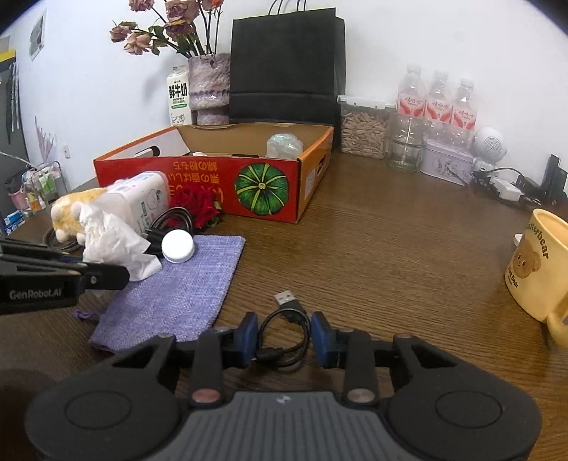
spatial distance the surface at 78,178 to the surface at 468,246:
184.4 cm
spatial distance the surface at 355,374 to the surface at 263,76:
60.5 cm
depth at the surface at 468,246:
25.3 cm
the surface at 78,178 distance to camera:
121.7 cm
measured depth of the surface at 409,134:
44.0 cm
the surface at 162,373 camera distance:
6.5 cm
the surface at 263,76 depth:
48.4 cm
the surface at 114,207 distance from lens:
19.8 cm
